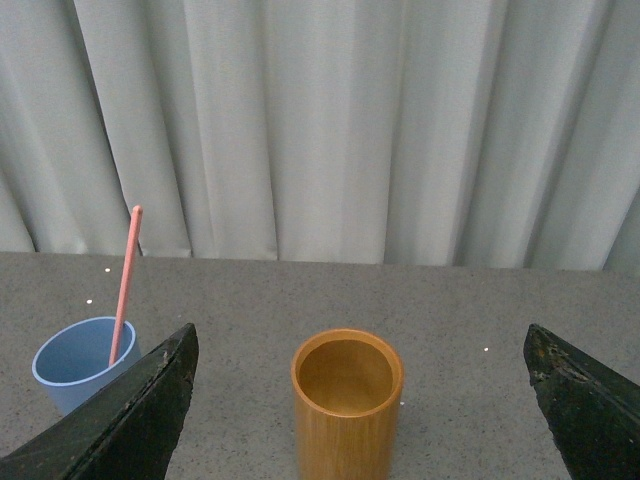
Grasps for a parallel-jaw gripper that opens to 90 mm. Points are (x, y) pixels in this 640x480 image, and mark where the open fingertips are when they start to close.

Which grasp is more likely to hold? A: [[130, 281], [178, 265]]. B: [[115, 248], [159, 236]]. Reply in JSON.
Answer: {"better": "B", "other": "misses"}

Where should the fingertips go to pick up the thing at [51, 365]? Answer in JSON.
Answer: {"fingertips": [[33, 386], [134, 389]]}

